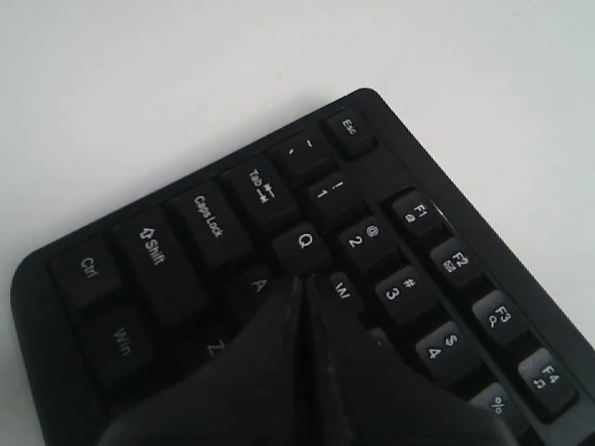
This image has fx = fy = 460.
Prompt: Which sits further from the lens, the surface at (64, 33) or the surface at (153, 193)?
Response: The surface at (64, 33) is more distant.

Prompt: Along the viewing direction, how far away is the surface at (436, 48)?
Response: Depth: 8.2 inches.

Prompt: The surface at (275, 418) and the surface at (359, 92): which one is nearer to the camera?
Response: Pretty sure it's the surface at (275, 418).

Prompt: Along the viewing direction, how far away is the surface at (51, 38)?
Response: It's 7.7 inches away.

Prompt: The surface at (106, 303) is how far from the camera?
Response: Around 5.2 inches.

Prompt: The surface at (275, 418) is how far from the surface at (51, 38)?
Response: Looks like 7.8 inches.

